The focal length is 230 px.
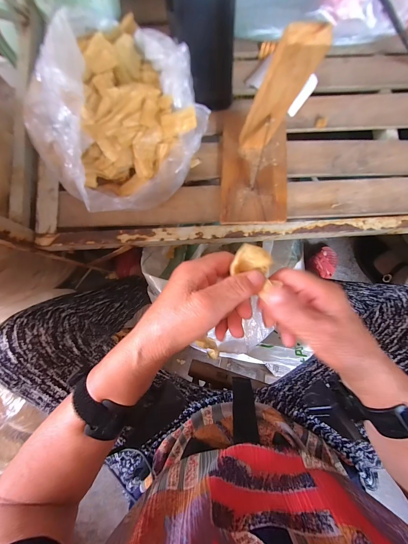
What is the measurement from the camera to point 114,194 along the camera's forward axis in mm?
342

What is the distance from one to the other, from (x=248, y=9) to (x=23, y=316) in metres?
0.550

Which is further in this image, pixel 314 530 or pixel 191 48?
pixel 191 48

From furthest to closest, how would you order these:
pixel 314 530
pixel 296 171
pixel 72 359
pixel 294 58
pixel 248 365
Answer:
pixel 248 365, pixel 296 171, pixel 72 359, pixel 294 58, pixel 314 530

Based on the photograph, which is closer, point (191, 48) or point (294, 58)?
point (294, 58)

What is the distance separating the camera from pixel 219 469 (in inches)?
8.84

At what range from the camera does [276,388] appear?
0.379m

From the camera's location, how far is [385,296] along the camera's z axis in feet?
1.289

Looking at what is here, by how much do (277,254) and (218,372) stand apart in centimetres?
25.8

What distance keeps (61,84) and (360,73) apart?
477 mm

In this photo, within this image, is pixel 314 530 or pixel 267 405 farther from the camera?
pixel 267 405

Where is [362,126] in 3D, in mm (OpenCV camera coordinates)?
(267, -247, 394)

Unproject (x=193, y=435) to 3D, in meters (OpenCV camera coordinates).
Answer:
(-0.014, 0.223, 0.318)

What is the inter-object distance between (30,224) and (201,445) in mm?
400

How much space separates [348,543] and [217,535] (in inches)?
3.86

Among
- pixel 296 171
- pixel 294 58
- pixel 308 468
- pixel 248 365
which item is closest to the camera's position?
pixel 294 58

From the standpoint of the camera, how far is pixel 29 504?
0.188 metres

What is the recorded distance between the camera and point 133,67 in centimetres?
34.4

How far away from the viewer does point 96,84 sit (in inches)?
11.78

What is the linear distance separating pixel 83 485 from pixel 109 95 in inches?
17.32

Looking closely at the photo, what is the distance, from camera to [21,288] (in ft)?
1.483

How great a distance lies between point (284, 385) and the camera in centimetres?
37.8

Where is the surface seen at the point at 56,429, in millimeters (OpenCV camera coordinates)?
(-127, 137, 202)
